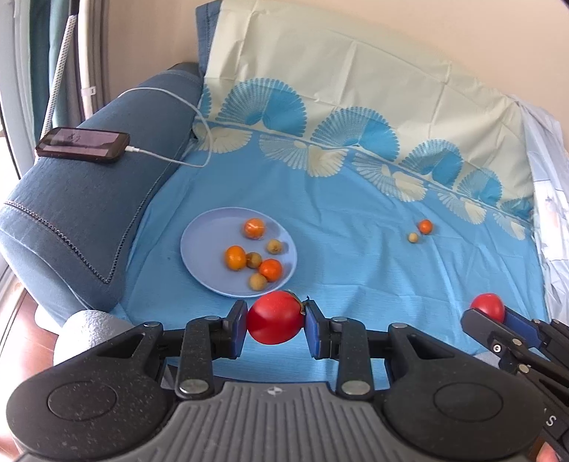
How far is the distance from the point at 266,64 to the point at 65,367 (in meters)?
0.796

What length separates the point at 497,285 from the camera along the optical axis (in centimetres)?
58.6

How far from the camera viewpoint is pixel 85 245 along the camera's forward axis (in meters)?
0.282

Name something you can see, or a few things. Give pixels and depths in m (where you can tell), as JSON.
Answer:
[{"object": "red tomato", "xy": [274, 317], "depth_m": 0.129}, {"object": "white charging cable", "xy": [211, 141]}, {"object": "blue patterned cloth", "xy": [359, 222], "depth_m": 0.619}, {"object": "pale blue plate", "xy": [199, 248], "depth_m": 0.452}, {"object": "phone", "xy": [83, 144], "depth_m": 0.327}, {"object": "blue armrest", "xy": [100, 214], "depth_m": 0.316}]

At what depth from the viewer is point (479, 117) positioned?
0.715 m

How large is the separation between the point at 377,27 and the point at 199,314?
2.792 feet

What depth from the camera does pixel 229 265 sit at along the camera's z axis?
1.421 feet

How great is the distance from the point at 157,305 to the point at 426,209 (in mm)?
723

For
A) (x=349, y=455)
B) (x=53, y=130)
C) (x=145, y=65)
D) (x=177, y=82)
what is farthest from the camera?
(x=145, y=65)

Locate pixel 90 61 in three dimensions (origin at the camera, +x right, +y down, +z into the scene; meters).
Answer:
(-0.589, -0.532, 0.569)

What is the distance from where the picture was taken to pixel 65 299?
0.276 m

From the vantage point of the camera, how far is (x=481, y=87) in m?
0.669

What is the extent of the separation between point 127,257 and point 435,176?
35.92 inches

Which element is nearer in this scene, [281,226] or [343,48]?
[281,226]

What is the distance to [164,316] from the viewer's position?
1.187 ft

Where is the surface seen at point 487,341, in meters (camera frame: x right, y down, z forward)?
(0.130, 0.069, 0.129)

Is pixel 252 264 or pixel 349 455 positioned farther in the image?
pixel 252 264

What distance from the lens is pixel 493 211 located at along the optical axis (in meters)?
0.866
